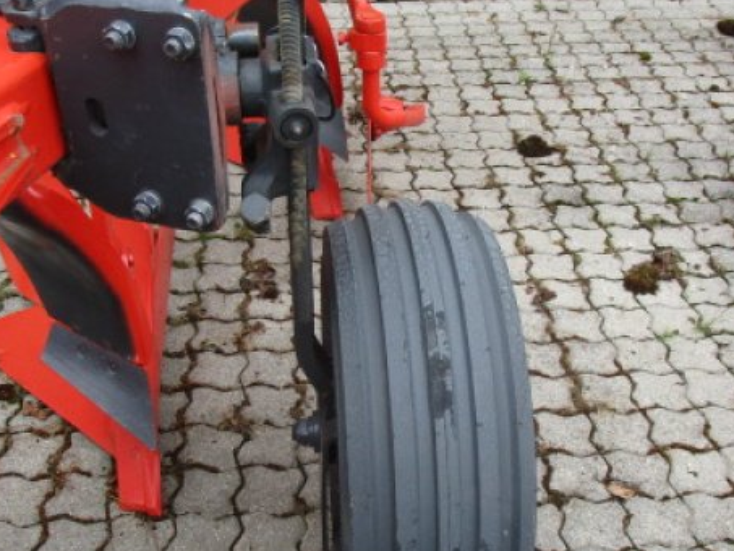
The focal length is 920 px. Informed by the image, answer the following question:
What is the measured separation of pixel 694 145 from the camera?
3446 mm

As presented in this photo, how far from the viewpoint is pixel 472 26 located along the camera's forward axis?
4302 millimetres

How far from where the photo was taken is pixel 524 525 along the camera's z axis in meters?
1.40

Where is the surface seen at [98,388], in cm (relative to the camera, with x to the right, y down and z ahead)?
(-56, 24, 190)

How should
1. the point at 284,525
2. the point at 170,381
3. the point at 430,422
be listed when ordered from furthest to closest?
1. the point at 170,381
2. the point at 284,525
3. the point at 430,422

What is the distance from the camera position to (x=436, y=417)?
136cm

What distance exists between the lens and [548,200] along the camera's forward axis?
3124mm

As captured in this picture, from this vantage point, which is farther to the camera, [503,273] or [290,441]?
[290,441]

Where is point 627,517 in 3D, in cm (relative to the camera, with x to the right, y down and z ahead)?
(60, 55, 207)

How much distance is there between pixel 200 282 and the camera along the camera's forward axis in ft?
9.02

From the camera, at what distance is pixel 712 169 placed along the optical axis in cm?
331

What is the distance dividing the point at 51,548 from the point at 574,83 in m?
2.79

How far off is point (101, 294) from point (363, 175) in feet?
5.01

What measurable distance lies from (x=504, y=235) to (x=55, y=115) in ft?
6.26

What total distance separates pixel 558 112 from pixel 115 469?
2280 mm

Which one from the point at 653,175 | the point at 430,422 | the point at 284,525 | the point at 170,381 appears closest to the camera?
the point at 430,422

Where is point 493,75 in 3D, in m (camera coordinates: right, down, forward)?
(0.53, -0.83, 3.89)

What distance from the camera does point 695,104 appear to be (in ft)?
12.2

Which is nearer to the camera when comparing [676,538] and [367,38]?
[676,538]

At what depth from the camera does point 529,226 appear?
300 centimetres

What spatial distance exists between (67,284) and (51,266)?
57 millimetres

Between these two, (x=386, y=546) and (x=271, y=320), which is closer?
(x=386, y=546)

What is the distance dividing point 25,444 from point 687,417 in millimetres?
1668
